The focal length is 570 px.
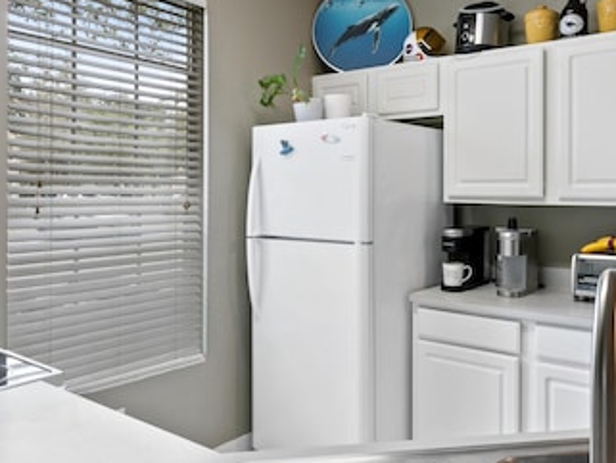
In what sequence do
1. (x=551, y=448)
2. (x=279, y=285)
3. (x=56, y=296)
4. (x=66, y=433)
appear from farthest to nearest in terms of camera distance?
(x=279, y=285)
(x=56, y=296)
(x=66, y=433)
(x=551, y=448)

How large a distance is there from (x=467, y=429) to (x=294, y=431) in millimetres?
824

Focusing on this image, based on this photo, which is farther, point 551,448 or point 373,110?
point 373,110

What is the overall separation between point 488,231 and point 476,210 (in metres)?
0.16

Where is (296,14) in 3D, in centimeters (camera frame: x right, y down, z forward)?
(-6, -127, 327)

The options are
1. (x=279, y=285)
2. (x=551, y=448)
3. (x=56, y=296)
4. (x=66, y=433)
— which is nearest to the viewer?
(x=551, y=448)

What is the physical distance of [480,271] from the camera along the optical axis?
2903mm

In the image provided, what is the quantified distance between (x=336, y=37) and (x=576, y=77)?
150cm

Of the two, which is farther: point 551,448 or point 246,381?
point 246,381

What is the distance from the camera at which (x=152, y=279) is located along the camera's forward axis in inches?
106

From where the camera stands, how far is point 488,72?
104 inches

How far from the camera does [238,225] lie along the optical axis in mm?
3034

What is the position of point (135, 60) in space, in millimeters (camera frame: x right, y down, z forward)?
(-749, -761, 2572)

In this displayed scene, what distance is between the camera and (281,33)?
3.19m

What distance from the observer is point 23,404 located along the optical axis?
55.6 inches

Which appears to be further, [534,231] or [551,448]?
[534,231]

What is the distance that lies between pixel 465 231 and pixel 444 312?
1.43ft

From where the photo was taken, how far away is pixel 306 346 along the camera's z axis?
2745 mm

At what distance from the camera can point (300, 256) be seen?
2734 mm

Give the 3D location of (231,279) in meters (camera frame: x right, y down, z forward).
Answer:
(-0.37, 0.24, 3.00)

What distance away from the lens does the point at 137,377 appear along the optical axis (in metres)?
2.65

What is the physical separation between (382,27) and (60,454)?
283 centimetres

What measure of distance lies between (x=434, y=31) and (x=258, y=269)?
1.62 meters
